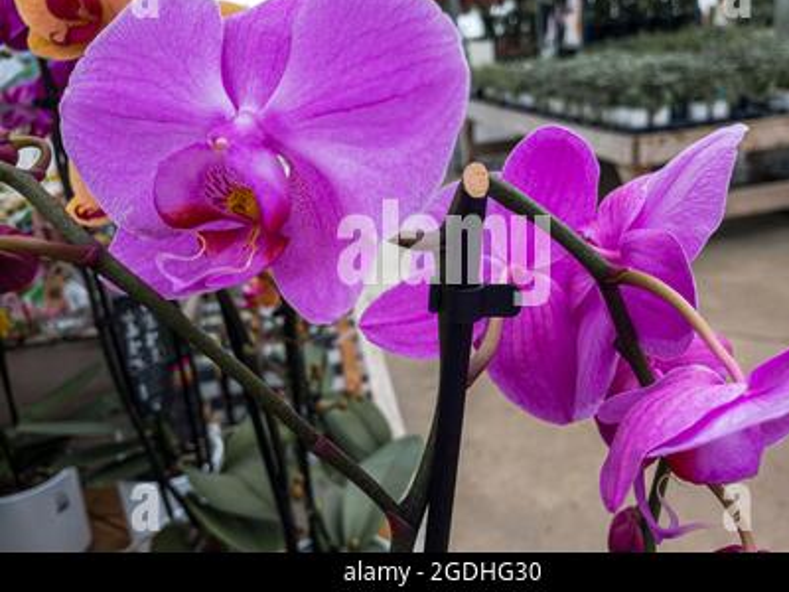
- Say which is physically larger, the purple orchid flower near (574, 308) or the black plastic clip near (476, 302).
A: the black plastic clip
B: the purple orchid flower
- B
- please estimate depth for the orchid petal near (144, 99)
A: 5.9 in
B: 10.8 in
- B
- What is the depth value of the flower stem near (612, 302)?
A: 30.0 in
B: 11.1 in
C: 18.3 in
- B
